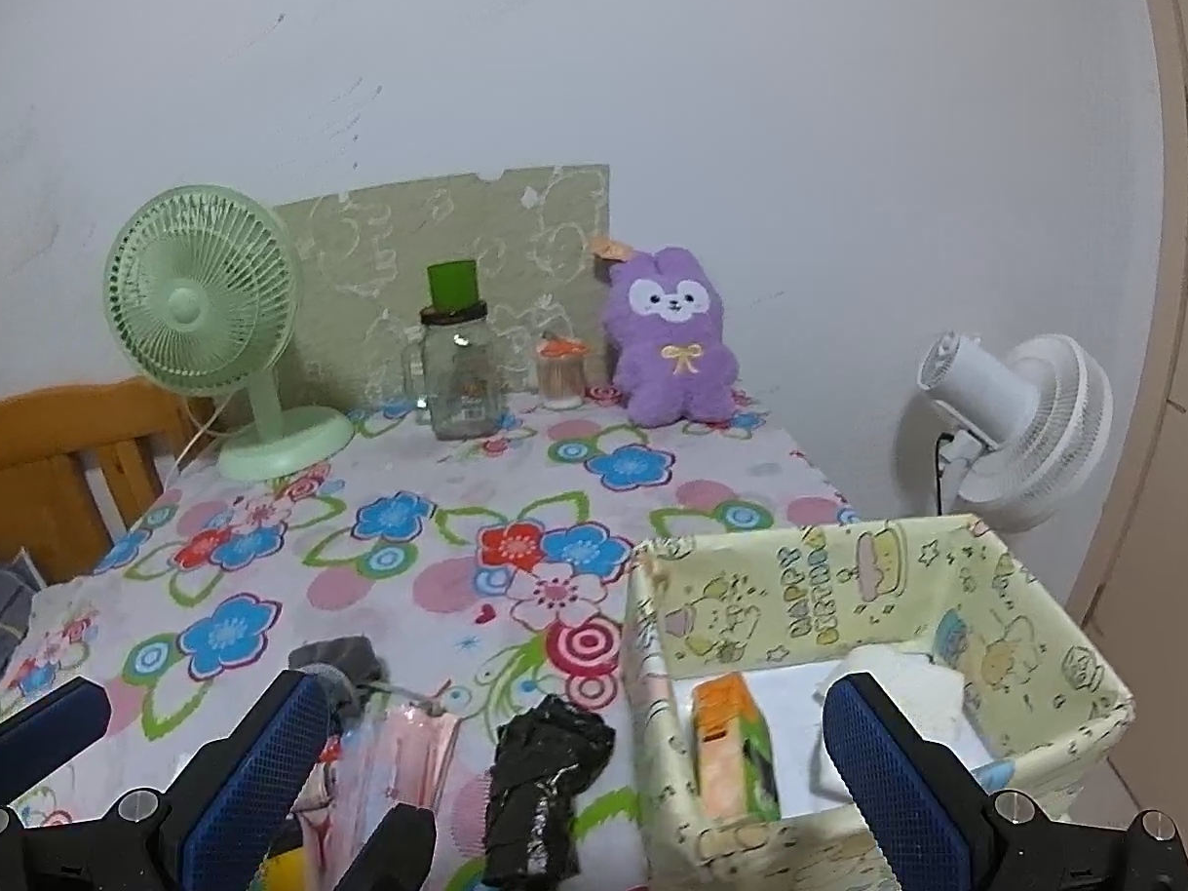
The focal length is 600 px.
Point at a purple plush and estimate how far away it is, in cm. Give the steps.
Pixel: (672, 341)
Edge pixels: (607, 341), (723, 326)
Apparent span = √((723 - 607)² + (341 - 326)²) = 117 px
Actual span ≈ 13.3 cm
Distance from the camera = focal length · actual span / apparent span = 600 · 13.3 / 117 = 68.2 cm
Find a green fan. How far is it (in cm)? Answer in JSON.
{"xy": [210, 327], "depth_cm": 47.4}
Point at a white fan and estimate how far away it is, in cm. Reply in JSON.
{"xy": [1018, 424], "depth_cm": 62.0}
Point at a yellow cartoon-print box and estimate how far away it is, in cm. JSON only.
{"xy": [1067, 668], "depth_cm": 19.2}
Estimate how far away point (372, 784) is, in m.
0.25
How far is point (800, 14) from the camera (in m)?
0.53
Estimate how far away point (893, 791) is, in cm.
7.9
